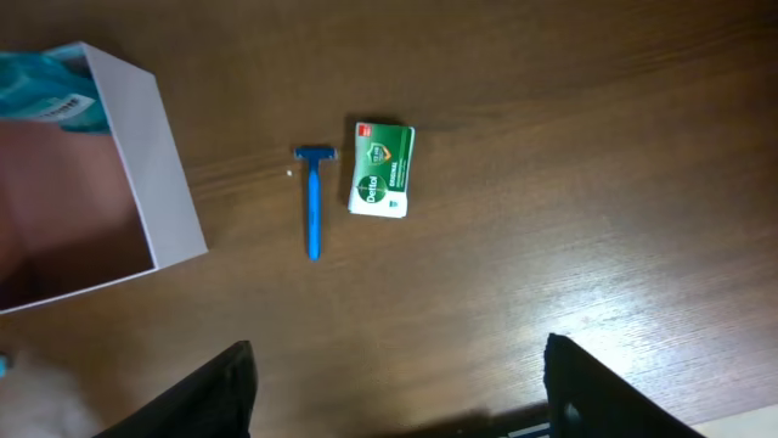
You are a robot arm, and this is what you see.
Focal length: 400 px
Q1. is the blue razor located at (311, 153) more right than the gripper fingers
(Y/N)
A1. N

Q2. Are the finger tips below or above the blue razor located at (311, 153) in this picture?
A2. below

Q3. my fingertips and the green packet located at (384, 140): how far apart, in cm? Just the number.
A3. 30.1

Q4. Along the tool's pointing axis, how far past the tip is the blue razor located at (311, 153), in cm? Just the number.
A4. 31.5

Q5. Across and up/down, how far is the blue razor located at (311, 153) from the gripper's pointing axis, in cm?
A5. 7.6 left, 3.5 down

